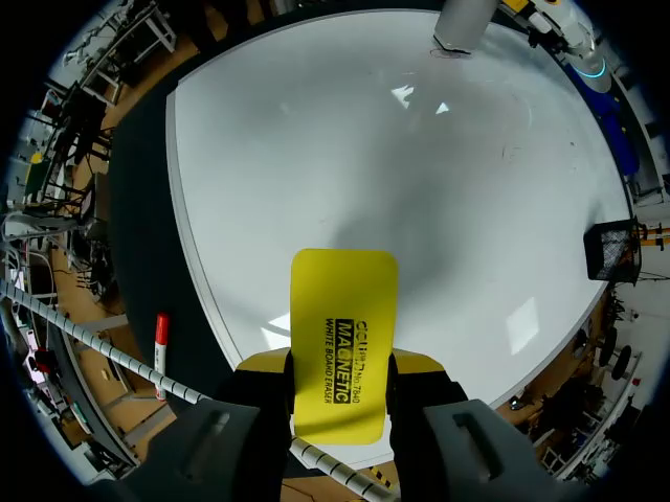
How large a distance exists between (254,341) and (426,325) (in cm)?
15.0

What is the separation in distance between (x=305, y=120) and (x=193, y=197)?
0.13 meters

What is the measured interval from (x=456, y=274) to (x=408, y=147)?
0.12m

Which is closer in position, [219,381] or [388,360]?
[388,360]

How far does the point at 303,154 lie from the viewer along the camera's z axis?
177 mm

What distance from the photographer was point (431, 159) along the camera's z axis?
0.570ft

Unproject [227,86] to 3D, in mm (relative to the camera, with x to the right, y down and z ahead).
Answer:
(-138, -208, 184)

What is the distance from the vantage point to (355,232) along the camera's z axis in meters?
0.17

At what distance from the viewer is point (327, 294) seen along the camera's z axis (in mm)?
93

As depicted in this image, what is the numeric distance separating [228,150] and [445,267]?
0.754 feet

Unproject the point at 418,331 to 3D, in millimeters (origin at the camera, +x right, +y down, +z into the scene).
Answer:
(66, 64, 172)

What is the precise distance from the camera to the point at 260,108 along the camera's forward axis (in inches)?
7.11

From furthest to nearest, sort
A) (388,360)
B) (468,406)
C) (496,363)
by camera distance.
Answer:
(496,363) > (388,360) > (468,406)

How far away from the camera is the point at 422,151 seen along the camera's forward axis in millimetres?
174

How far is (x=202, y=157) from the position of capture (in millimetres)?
182

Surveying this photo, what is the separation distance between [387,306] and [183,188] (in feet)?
0.74

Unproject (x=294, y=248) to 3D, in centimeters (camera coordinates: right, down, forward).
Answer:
(-3.7, -0.6, 17.6)

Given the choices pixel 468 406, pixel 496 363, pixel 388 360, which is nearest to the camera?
pixel 468 406

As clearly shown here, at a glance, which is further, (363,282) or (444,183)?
(444,183)

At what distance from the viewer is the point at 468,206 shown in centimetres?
17.2

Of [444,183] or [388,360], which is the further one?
[444,183]

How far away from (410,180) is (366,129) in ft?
0.20

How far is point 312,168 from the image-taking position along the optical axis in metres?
0.18
